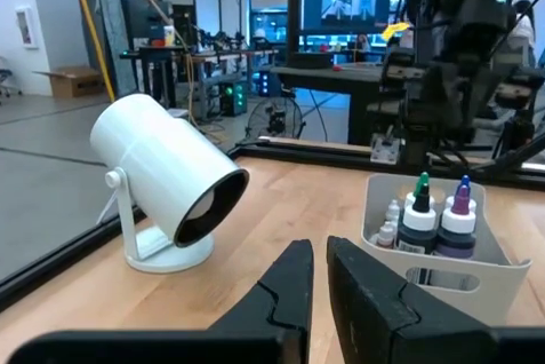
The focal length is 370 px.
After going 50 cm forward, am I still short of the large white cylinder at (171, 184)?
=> nope
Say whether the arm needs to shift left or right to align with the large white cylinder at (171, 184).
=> For the large white cylinder at (171, 184), it's left.
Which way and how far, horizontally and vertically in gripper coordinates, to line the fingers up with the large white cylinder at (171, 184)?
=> Shift 11.9 cm to the left and 7.1 cm down.
